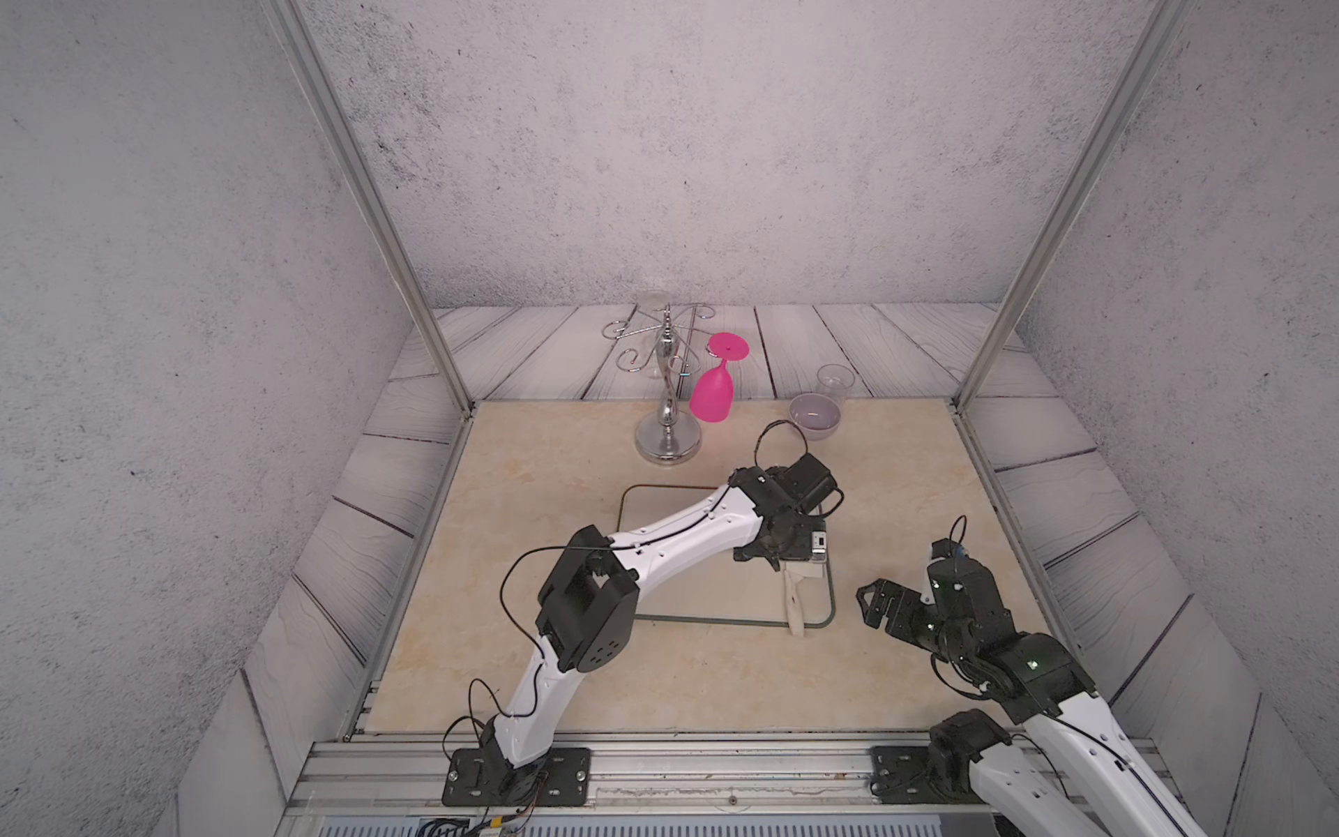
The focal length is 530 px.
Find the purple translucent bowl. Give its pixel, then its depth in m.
(813, 416), 1.167 m
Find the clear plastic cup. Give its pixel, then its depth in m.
(837, 379), 1.217 m
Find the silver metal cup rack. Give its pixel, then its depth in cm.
(670, 435), 115.2 cm
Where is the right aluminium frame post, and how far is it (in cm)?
(1088, 190), 87.7 cm
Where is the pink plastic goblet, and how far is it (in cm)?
(712, 400), 103.5 cm
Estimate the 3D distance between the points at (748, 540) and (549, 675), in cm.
26.2
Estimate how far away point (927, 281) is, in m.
1.04
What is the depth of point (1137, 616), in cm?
80.5
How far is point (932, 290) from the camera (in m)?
1.05
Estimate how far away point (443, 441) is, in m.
1.19
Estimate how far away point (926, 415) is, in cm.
122.3
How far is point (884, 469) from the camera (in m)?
1.12
